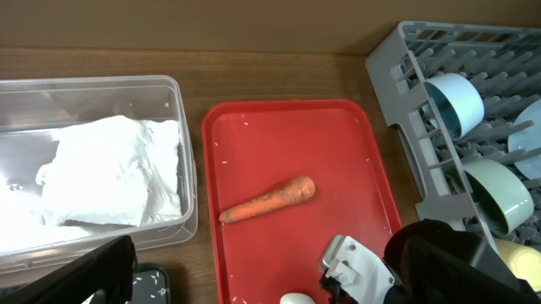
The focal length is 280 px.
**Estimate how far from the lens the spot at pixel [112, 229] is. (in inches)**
Roughly 13.5 inches.

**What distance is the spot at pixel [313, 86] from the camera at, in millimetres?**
Roughly 521 millimetres.

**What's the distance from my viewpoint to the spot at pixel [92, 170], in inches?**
Roughly 13.0 inches.

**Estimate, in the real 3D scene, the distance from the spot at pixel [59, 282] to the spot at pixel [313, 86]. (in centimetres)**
Roughly 50.1 centimetres.

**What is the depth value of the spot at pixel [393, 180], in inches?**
Roughly 19.1 inches.

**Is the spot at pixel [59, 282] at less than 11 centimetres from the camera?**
Yes.

